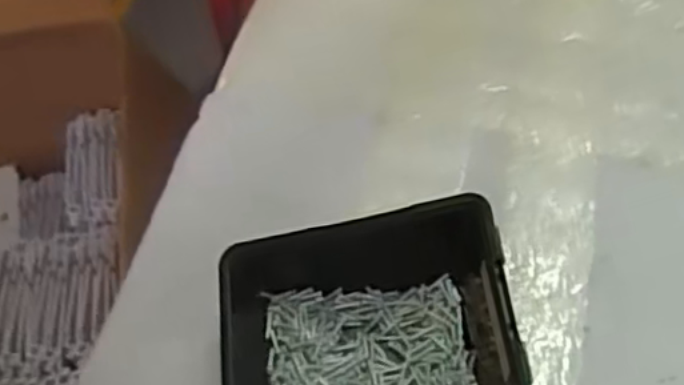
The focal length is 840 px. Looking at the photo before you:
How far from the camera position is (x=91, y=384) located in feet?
1.51

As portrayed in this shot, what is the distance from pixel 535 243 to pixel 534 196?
43 millimetres

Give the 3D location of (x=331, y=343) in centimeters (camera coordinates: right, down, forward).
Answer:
(-0.6, 8.1, 44.6)

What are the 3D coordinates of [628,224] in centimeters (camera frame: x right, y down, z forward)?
(17.1, 1.9, 48.7)

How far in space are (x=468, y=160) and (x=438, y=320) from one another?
0.404 feet

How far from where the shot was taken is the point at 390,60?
57.3cm

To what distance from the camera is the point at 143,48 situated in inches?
51.08

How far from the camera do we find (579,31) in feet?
1.88

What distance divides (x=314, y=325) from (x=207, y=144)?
153 mm

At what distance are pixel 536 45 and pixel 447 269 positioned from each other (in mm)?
195

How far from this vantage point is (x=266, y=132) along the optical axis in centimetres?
54.7

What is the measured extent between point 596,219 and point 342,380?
183 millimetres

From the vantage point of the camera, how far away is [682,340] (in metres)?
0.44

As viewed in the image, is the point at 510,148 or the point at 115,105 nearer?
the point at 510,148

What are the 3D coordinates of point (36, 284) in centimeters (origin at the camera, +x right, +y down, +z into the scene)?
(-41.0, 12.5, 115.8)

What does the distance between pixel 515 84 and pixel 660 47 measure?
0.11m

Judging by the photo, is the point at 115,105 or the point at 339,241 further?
the point at 115,105

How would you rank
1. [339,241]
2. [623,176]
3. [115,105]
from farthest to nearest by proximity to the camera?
[115,105]
[623,176]
[339,241]

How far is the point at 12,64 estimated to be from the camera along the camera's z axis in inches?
47.13

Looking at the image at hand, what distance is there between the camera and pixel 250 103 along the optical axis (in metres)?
0.56

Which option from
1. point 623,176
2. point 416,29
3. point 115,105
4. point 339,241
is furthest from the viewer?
point 115,105

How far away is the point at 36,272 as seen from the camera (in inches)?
46.06

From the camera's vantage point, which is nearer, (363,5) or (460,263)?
(460,263)
